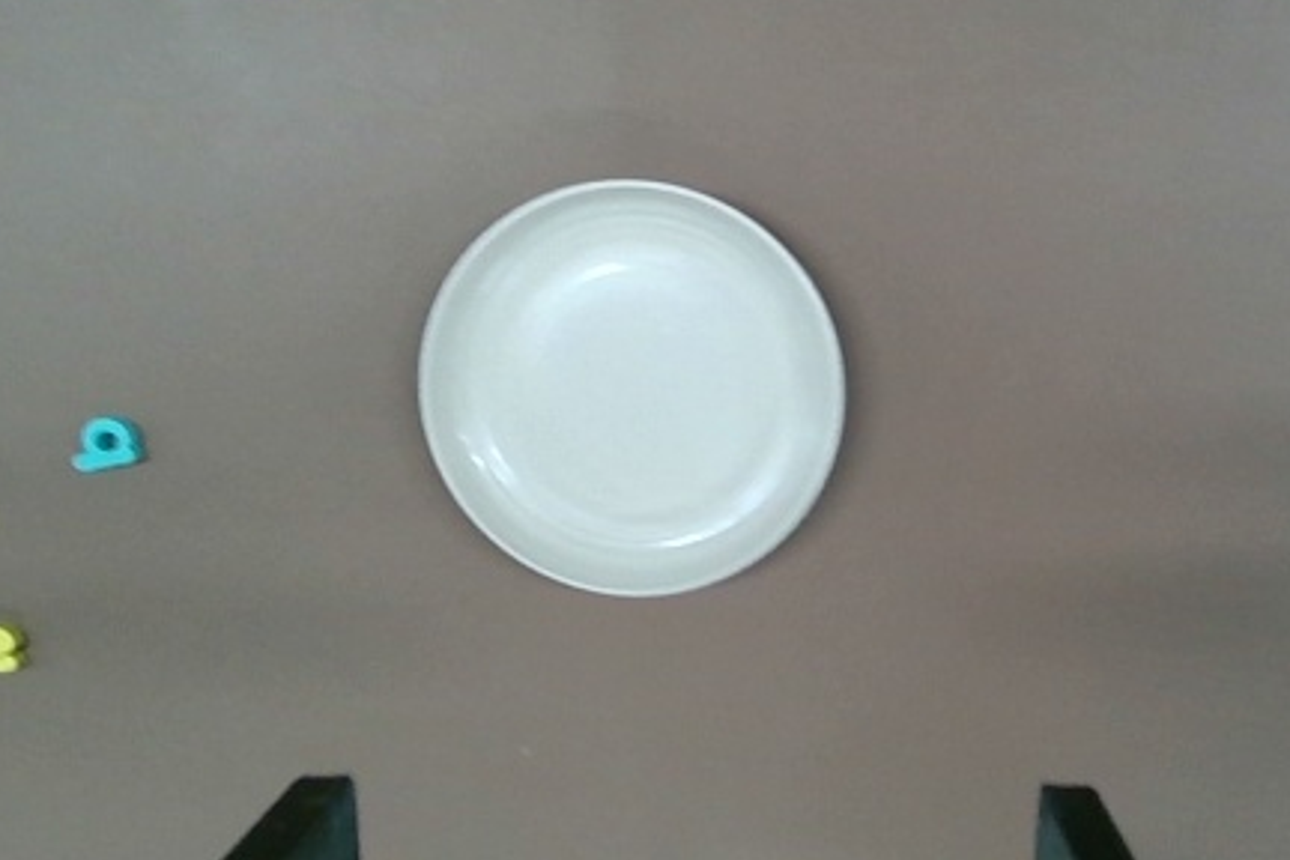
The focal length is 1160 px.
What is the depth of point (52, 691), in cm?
60.8
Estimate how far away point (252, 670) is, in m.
0.601
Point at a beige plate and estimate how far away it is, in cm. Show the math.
Location: (631, 386)
Edges: (419, 388), (846, 388)
Span in pixels = 846 - 419 = 427 px
Physical span: about 20.2 cm
Depth = focal length * physical span / span in pixels = 1160 * 20.2 / 427 = 54.9 cm
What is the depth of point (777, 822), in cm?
60.3
